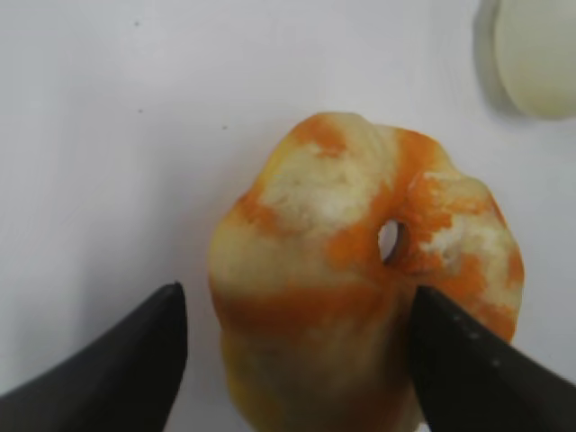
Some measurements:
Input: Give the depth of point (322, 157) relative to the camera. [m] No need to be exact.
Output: 0.11 m.
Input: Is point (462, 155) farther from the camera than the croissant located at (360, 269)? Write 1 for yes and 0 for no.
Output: 1
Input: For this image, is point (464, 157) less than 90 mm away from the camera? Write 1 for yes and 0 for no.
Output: 0
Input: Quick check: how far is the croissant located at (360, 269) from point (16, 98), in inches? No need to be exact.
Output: 4 in.
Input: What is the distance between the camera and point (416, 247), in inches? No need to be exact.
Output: 5 in.
